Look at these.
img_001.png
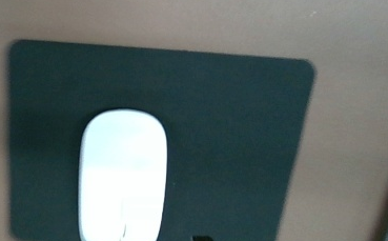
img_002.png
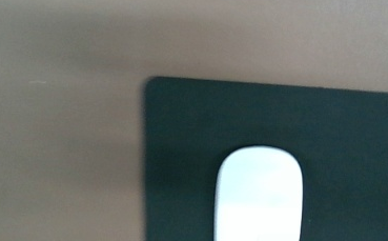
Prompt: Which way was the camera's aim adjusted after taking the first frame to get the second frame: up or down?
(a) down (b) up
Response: b

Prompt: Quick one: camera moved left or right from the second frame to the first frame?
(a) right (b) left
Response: a

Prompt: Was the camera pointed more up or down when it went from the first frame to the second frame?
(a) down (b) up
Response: b

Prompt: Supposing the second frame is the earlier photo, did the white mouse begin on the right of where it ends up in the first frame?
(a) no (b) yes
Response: b

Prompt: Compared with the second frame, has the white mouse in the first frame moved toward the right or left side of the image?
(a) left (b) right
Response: a

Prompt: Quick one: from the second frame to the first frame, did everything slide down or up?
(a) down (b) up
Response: b

